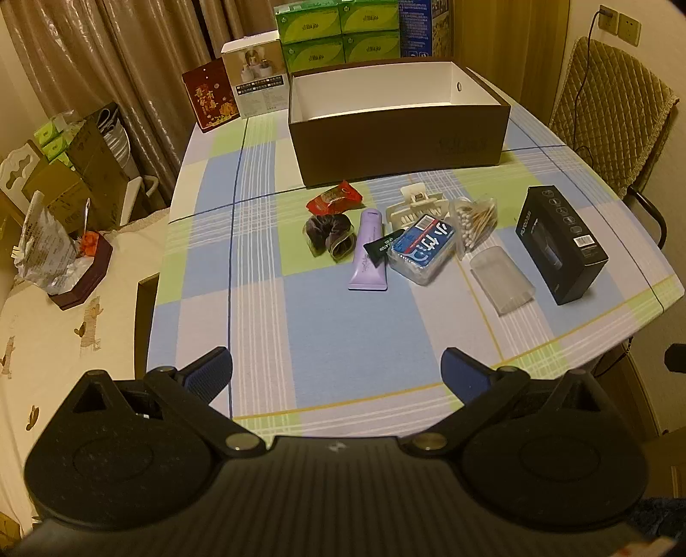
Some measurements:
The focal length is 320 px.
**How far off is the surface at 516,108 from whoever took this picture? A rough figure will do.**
Approximately 59 centimetres.

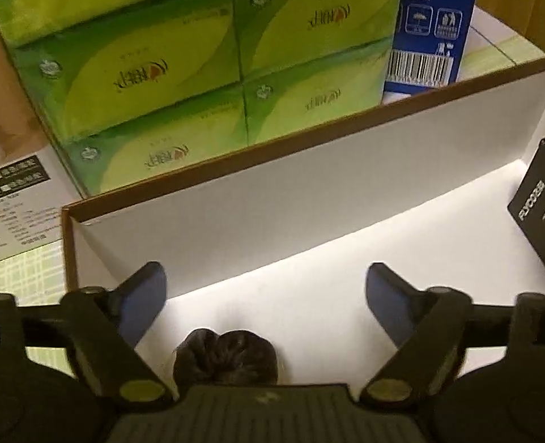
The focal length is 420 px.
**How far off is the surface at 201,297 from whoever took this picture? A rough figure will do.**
Approximately 27 centimetres.

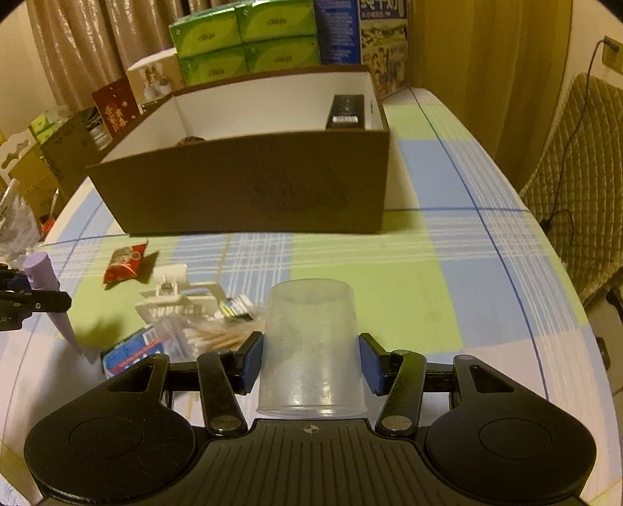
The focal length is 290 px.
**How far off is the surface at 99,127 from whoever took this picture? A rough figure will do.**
Approximately 106 centimetres.

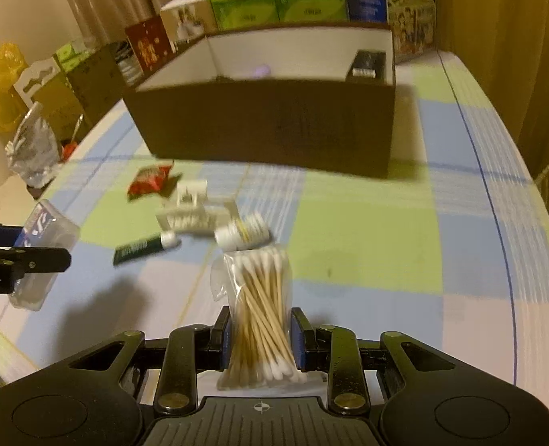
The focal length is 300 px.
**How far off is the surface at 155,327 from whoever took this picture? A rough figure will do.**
Approximately 24 centimetres.

